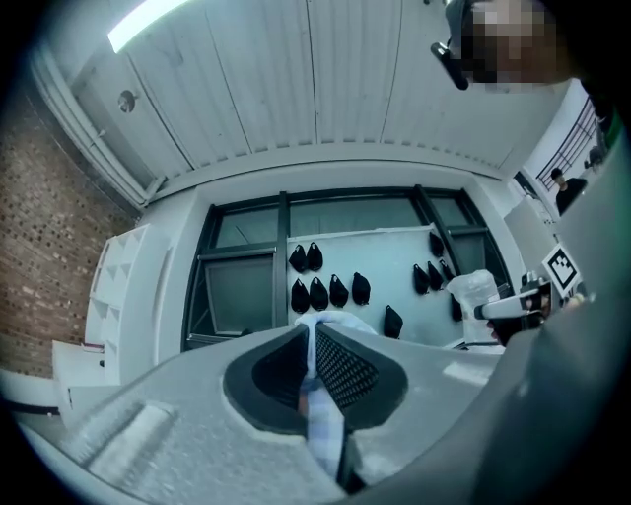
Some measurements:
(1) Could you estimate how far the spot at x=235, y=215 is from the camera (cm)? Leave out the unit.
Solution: 177.4
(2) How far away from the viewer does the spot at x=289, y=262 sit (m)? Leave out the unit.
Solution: 1.328
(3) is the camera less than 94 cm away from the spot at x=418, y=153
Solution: Nope
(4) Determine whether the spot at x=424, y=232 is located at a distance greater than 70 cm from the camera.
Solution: Yep
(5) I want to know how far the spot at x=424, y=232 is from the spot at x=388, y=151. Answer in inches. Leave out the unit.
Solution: 39.6
